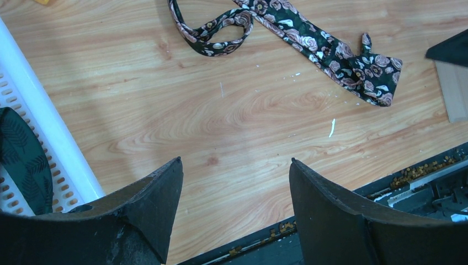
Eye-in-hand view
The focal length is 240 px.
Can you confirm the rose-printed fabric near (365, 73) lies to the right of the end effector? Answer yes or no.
Yes.
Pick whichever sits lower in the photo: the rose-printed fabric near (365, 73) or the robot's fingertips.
The robot's fingertips.
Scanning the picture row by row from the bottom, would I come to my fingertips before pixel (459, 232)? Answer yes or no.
No.
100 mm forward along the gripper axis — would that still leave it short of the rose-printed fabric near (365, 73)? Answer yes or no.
Yes.
